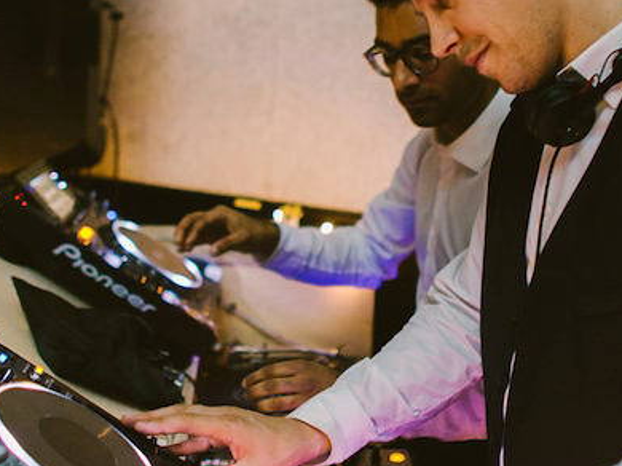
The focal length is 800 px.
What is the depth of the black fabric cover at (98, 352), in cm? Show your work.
Endpoints: (13, 279), (183, 400)
Physical span ≈ 32.3 cm
Span in pixels = √((183 − 13)² + (400 − 279)²) = 209 px
Distance = focal length × physical span ÷ span in pixels = 800 × 32.3 ÷ 209 = 123.6 cm
